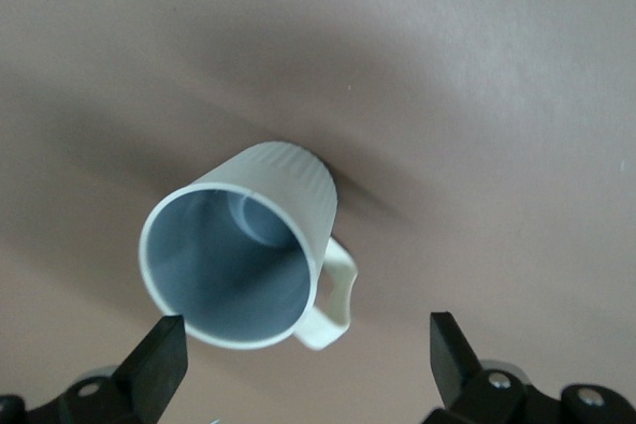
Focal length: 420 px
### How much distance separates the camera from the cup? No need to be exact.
0.27 m

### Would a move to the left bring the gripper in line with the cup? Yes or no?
yes

